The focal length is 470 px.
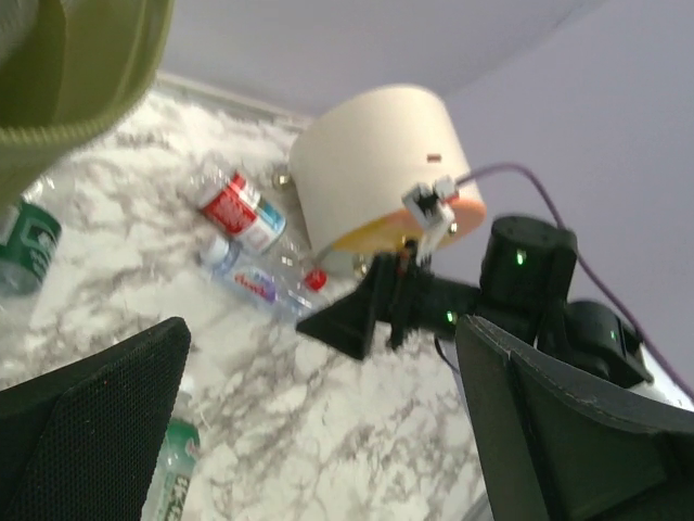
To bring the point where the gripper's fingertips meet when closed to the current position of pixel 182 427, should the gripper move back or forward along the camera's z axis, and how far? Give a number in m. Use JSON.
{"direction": "forward", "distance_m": 0.247}

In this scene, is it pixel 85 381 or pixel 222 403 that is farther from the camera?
pixel 222 403

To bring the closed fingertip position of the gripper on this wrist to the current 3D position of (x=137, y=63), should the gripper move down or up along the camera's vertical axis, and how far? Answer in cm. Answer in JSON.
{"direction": "up", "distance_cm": 10.6}

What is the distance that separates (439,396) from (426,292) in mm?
494

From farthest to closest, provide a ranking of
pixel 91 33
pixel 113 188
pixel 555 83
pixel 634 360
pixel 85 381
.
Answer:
pixel 555 83, pixel 113 188, pixel 634 360, pixel 91 33, pixel 85 381

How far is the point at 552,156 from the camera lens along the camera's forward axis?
2.804 feet

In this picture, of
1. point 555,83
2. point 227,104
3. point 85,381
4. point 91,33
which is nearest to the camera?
point 85,381

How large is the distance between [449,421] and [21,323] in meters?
0.704

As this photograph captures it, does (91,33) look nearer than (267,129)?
Yes

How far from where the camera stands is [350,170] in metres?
0.582

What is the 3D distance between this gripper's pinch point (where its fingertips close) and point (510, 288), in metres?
0.286

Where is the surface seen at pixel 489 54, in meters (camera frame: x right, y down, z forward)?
(0.258, -0.372, 0.855)

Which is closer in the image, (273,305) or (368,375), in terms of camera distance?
(273,305)

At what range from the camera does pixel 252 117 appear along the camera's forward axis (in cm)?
72.5

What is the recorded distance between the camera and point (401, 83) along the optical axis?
0.848 m

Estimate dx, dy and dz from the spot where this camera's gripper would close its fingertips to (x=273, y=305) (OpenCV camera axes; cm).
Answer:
(-8.7, 3.8, 46.3)

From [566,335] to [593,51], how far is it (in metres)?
0.647

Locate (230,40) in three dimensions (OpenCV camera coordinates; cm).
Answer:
(-14.9, -28.0, 60.0)

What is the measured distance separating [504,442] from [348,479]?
0.561 meters

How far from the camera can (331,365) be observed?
0.664m

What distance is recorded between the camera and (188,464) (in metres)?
0.390

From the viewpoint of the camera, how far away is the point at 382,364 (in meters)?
0.761

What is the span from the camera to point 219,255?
1.728 ft

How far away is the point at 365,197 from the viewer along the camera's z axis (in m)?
0.565

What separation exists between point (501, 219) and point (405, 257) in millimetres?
88

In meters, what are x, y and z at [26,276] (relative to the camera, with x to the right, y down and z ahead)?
(-0.242, 0.012, 0.351)

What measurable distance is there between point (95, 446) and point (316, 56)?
2.251 feet
